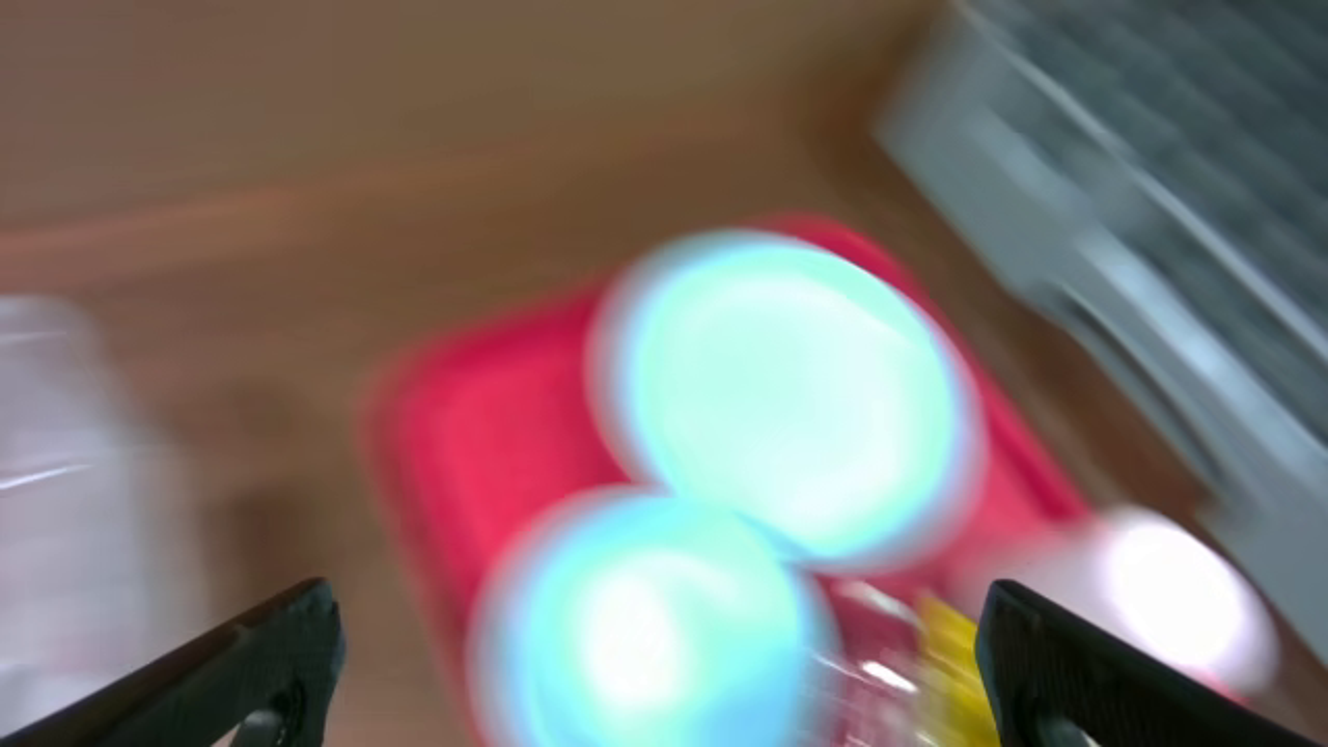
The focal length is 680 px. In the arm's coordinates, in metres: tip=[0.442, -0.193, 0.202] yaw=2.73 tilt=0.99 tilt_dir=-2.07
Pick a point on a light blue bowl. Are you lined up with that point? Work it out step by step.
Light blue bowl: at (652, 633)
Where the gripper would land if it went straight down: (595, 713)
Error right in the image ≈ 0.023 m
Error up in the image ≈ 0.031 m
Image right, in the arm's axes = (cos(yaw), sin(yaw)) = (cos(2.73), sin(2.73)) = (-0.916, 0.400)
Image up, in the arm's axes = (-sin(yaw), cos(yaw)) = (-0.400, -0.916)
Move = error right × image right + error up × image up = 0.023 × (-0.916, 0.400) + 0.031 × (-0.400, -0.916) = (-0.033, -0.019) m
New position = tip + move = (0.442, -0.193) + (-0.033, -0.019) = (0.409, -0.212) m
Length of the move = √((-0.033)² + (-0.019)²) = 0.038 m
Lined up (within 0.02 m)? 0.038 ≥ 0.02, so no
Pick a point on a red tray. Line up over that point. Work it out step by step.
Red tray: at (486, 445)
Where the gripper would land if it went straight down: (595, 713)
Error right in the image ≈ -0.058 m
Error up in the image ≈ 0.115 m
Image right, in the arm's axes = (cos(yaw), sin(yaw)) = (cos(2.73), sin(2.73)) = (-0.916, 0.400)
Image up, in the arm's axes = (-sin(yaw), cos(yaw)) = (-0.400, -0.916)
Move = error right × image right + error up × image up = -0.058 × (-0.916, 0.400) + 0.115 × (-0.400, -0.916) = (0.007, -0.129) m
New position = tip + move = (0.442, -0.193) + (0.007, -0.129) = (0.449, -0.322) m
Length of the move = √(0.007² + (-0.129)²) = 0.129 m
Already lined up (within 0.02 m)? 0.129 ≥ 0.02, so no
